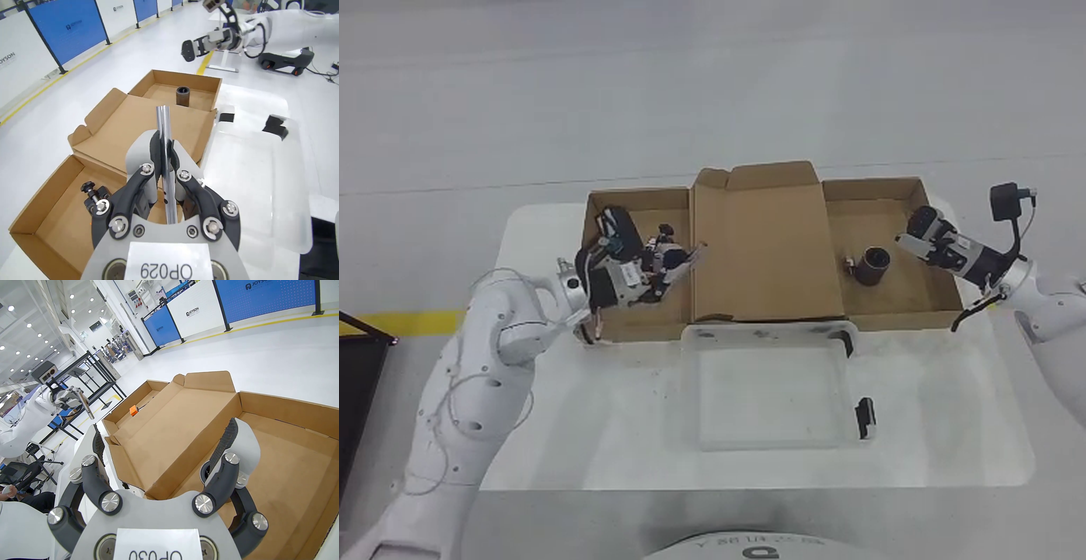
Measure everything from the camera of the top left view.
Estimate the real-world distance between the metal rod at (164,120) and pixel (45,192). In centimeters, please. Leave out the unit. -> 35.0
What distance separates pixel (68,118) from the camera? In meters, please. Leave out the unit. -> 1.529
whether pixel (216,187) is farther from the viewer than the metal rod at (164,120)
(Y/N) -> Y
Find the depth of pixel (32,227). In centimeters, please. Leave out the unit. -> 26.1
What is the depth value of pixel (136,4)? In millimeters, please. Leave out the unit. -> 3065
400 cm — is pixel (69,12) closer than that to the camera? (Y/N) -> Y
